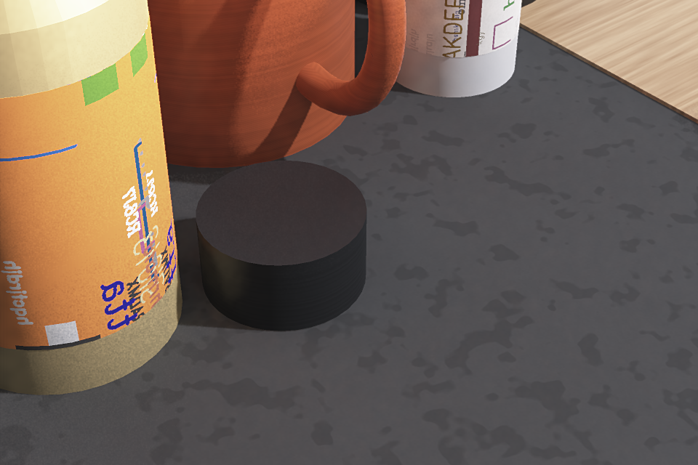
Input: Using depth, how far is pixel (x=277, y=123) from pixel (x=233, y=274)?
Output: Pixel (x=233, y=274) lies at a distance from pixel (x=277, y=123) of about 7.3 cm.
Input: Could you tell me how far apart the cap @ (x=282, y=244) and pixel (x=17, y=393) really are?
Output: A straight line from the cap @ (x=282, y=244) to pixel (x=17, y=393) would be 7.3 cm long.
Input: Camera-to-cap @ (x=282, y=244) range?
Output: Relative to the camera, the cap @ (x=282, y=244) sits at a depth of 29.7 cm.
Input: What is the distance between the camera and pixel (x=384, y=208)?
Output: Pixel (x=384, y=208) is at a depth of 34.4 cm.
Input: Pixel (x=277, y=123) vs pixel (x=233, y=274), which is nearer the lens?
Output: Pixel (x=277, y=123) and pixel (x=233, y=274) differ in depth, and the closer of them is pixel (x=233, y=274).
